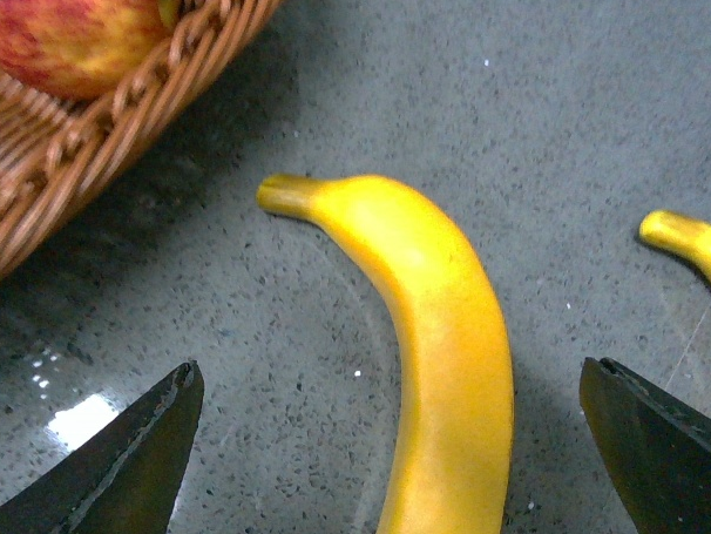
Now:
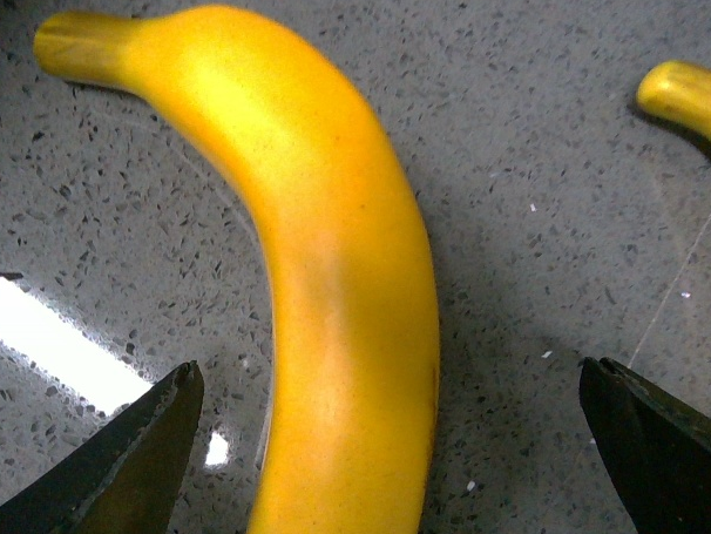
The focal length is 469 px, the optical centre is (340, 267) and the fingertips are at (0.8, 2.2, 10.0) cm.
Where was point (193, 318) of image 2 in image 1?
[339, 368]
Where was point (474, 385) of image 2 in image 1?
[531, 430]
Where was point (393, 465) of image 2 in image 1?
[489, 456]
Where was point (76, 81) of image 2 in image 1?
[278, 214]
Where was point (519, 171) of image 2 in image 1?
[557, 280]
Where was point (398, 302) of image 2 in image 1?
[489, 356]
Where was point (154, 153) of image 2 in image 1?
[317, 258]
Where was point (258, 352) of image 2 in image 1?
[382, 395]
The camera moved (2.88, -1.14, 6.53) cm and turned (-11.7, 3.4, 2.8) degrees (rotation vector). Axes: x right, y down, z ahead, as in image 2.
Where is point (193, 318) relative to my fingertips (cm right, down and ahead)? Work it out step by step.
Same point in image 1: (339, 368)
Lens distortion: small
Corrected for the turn = (339, 368) rotated by (11.7, -3.4, -2.8) degrees = (314, 271)
Parallax in x = 314 − 193 = 121 px
Pixels from centre = 314 − 340 = -26 px
Depth = (focal length × move right − pixels from centre × move ahead) ÷ parallax = (469 × 2.88 − (-26) × 6.53) ÷ 121 = (1350.72 − (-169.78)) ÷ 121 = 1520.5 ÷ 121 = 12.6 cm
Right of the camera = (x − centre x) × depth ÷ focal length = (193 − 340) × 12.6 ÷ 469 = -3.9 cm
Down from the camera = (y − centre y) × depth ÷ focal length = (318 − 267) × 12.6 ÷ 469 = 1.4 cm
From the fingertips = (right, down, depth) − fingertips = (-3.9, 1.4, 12.6) − (0.8, 2.2, 10.0) = (-4.7, -0.8, 2.6) cm
Is that point where the fingertips would close? no
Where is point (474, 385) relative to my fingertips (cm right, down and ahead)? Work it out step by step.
Same point in image 1: (531, 430)
Lens distortion: small
Corrected for the turn = (531, 430) rotated by (11.7, -3.4, -2.8) degrees = (496, 318)
Parallax in y = 318 − 385 = -67 px
Pixels from centre = 318 − 267 = 51 px
Depth = (focal length × move down − pixels from centre × move ahead) ÷ parallax = (469 × (-1.14) − 51 × 6.53) ÷ (-67) = (-534.66 − 333.03) ÷ (-67) = -867.69 ÷ (-67) = 13.0 cm
Right of the camera = (x − centre x) × depth ÷ focal length = (474 − 340) × 13.0 ÷ 469 = 3.7 cm
Down from the camera = (y − centre y) × depth ÷ focal length = (385 − 267) × 13.0 ÷ 469 = 3.3 cm
From the fingertips = (right, down, depth) − fingertips = (3.7, 3.3, 13.0) − (0.8, 2.2, 10.0) = (2.9, 1.1, 3.0) cm
Is that point where the fingertips would close? no
